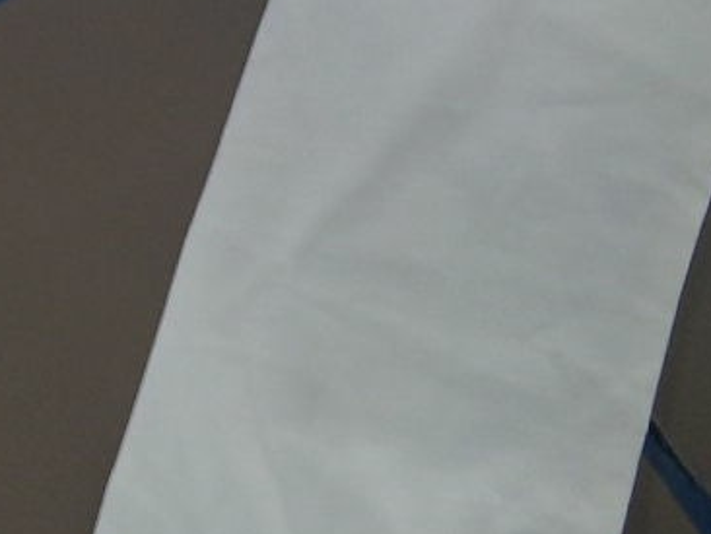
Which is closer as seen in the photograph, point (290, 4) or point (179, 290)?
point (179, 290)

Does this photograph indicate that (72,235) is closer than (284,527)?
No

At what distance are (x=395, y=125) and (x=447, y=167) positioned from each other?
0.062 feet

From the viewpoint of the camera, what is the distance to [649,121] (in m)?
0.255

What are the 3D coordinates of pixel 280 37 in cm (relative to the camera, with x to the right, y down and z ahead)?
(-2.2, -6.6, 26.0)

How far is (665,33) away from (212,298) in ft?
0.473

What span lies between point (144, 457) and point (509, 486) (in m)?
0.092

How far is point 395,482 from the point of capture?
0.226 m

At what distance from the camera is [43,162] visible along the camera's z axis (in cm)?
24.9

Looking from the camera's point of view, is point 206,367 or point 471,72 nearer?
point 206,367

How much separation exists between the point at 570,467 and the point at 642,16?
4.95 inches

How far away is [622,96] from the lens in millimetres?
256

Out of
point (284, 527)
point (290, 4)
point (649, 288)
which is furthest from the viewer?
point (290, 4)

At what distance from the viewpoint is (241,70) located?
10.22 inches

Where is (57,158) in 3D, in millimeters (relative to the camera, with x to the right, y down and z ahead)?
(-84, -31, 250)

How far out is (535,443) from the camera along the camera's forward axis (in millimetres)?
231

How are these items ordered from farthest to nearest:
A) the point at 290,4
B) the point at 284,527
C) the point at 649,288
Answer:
1. the point at 290,4
2. the point at 649,288
3. the point at 284,527

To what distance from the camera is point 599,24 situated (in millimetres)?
261

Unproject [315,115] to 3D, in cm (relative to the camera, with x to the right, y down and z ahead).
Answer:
(-1.1, -4.2, 25.4)

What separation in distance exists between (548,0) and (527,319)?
0.091m

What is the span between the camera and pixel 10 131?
25.1 centimetres

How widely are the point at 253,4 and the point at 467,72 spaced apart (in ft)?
0.214

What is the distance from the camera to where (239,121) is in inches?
9.99
